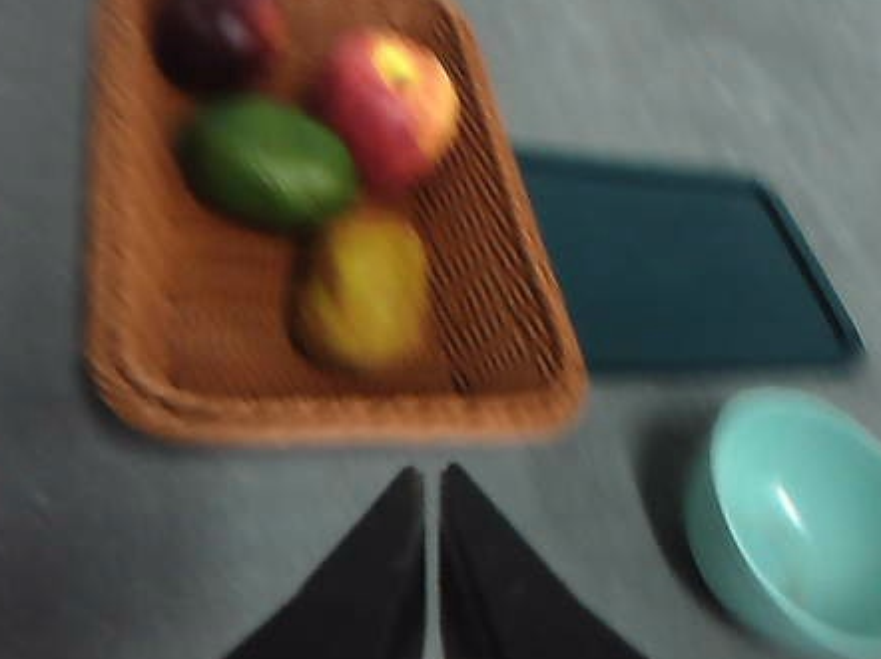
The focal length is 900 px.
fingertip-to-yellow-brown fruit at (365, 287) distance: 0.247 meters.
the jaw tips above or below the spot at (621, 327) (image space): Below.
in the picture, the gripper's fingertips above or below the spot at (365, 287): Below.
